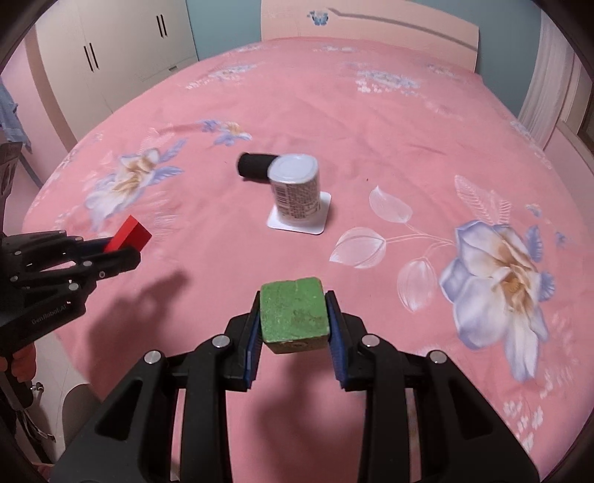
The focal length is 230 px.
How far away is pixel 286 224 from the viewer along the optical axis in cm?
24.4

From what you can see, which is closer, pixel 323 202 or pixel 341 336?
pixel 341 336

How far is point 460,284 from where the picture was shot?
0.181 m

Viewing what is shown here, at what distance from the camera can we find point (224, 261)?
21.7 centimetres

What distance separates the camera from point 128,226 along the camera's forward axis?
0.146 m

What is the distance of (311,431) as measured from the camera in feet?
0.374

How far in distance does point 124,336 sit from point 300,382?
164 millimetres

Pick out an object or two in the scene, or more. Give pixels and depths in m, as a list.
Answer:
- green block (294, 314): 0.098 m
- bed (365, 167): 0.289 m
- red block (128, 234): 0.141 m

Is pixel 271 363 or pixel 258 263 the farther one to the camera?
pixel 258 263

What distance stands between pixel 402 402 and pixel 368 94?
60.2cm

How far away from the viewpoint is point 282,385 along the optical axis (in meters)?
0.137

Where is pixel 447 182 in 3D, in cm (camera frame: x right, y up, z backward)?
(21.6, 8.6, -26.2)

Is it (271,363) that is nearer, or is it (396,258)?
(271,363)

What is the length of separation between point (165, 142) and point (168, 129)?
52 millimetres

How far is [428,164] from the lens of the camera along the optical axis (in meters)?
0.288

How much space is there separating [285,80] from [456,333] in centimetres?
69.8

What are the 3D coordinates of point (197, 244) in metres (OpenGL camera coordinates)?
(-0.105, -0.001, -0.230)

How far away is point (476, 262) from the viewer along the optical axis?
0.631ft
